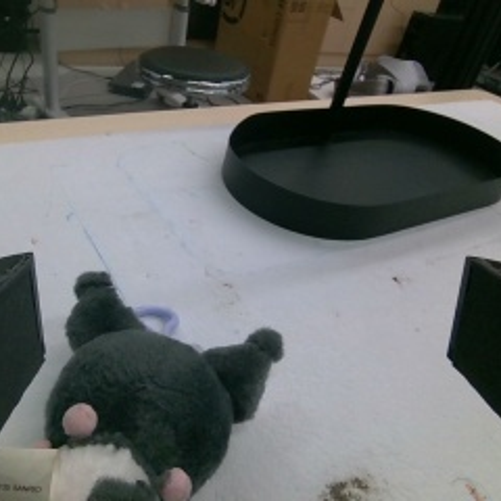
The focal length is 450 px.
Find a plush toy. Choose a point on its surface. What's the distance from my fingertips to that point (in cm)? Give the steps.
Where the fingertips would meet: at (239, 280), depth ≈ 11.4 cm
Plush toy: at (149, 397), depth ≈ 14.6 cm
Forward = object depth − fingertip depth = 14.6 − 11.4 = 3.2 cm
Right of the fingertips ≈ -2.6 cm
Down from the fingertips ≈ 4.0 cm
Total distance = √(forward² + right² + down²) = √(3.2² + (-2.6)² + 4.0²) = 5.7 cm
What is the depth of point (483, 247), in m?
0.349
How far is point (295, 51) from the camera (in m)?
2.094
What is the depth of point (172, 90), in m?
1.181
